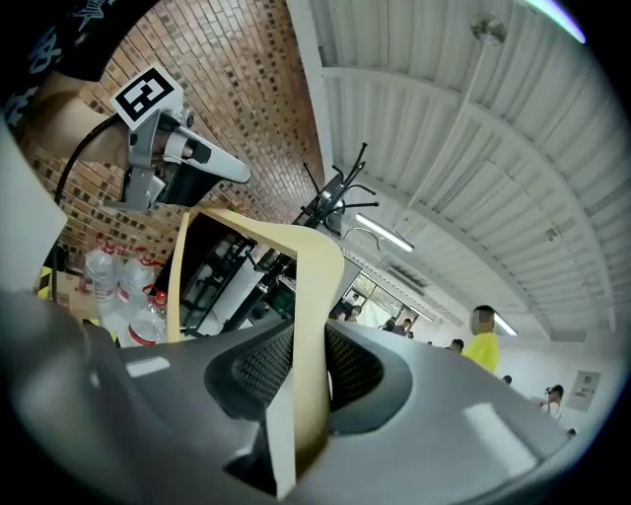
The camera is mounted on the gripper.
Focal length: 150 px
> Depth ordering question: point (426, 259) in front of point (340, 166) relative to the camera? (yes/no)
No.
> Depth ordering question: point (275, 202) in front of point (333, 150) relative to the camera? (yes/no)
Yes.
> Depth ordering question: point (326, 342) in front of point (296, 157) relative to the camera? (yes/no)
Yes.
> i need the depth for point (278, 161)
132 cm.
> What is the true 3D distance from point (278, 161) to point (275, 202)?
47 cm.
